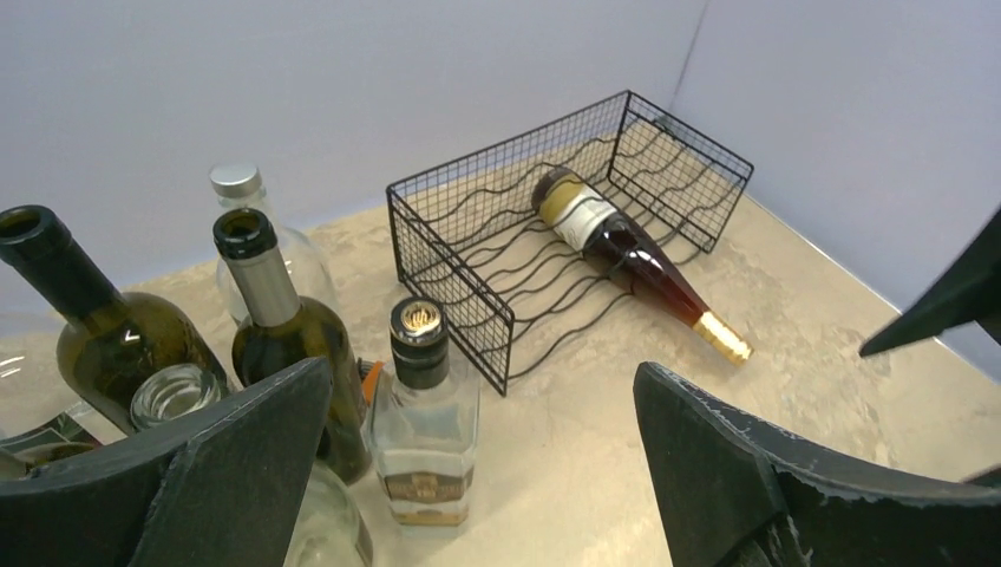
real length of the bottle near (613, 242)	320 millimetres
width (the bottle near (613, 242))	62 millimetres
closest to lens, the gold cap near (711, 327) or the rack	the gold cap
spatial distance the white label near (589, 209) to the gold cap near (711, 327)	195 millimetres
